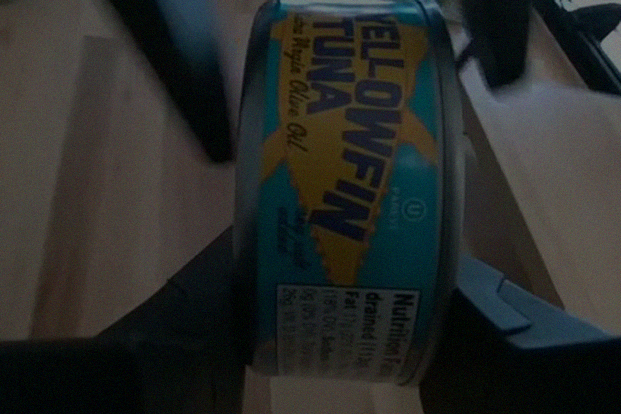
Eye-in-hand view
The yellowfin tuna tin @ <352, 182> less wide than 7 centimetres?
Yes.

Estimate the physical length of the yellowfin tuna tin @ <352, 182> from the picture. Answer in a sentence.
Measured along its longest side, the yellowfin tuna tin @ <352, 182> is about 6.6 centimetres.

